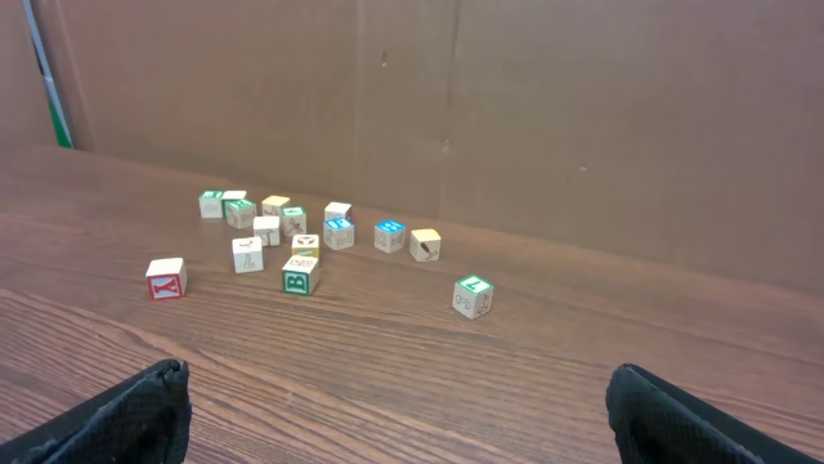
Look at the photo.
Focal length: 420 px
Asked to hand over the right-hand one of the two as seen in the picture, which would you give, the teal-faced cube @ (390,231) or the small cube @ (168,270)? -> the teal-faced cube
Suppose the frame gets spun around a half turn. Would the teal-faced cube @ (390,231) then be to the right or left of the small cube @ (168,270)? -> left
